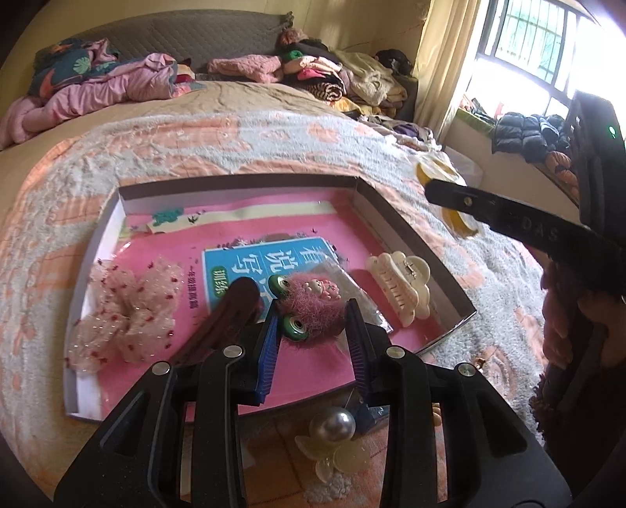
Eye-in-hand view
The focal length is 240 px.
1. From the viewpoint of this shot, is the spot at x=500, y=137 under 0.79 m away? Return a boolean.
False
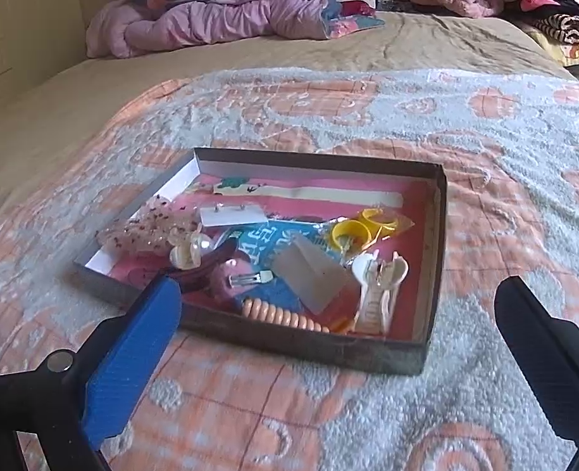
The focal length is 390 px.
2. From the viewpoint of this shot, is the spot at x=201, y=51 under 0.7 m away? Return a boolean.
False
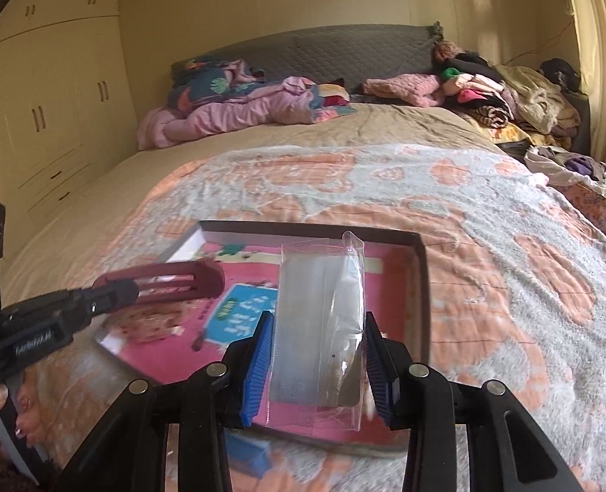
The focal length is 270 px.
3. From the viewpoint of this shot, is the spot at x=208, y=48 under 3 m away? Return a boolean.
True
